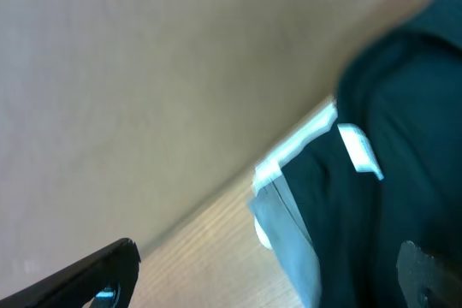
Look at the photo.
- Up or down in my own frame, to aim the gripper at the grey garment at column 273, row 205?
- down
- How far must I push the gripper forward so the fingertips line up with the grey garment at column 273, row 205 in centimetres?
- 12.8 cm
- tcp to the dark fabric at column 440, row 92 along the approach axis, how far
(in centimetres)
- 8.7 cm
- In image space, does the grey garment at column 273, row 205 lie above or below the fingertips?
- above
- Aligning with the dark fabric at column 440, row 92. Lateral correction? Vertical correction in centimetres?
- 9.8 cm to the right, then 3.7 cm up
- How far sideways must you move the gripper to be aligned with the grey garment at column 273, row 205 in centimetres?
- 0.4 cm to the right
